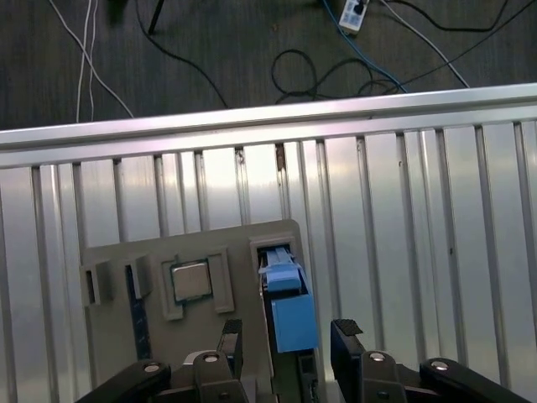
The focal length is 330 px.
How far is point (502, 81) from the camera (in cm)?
120.3
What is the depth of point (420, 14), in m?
1.200
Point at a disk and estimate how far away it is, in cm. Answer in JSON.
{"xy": [289, 315], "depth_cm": 16.4}
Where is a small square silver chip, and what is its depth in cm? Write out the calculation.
Location: (191, 281)
Edge pixels: (189, 263), (194, 299)
Apparent span = sqrt((194 - 189)**2 + (299 - 263)**2) = 36 px
True span ~ 3.3 cm
Distance = focal length * true span / apparent span = 330 * 3.3 / 36 = 30.2 cm
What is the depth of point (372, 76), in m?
1.184
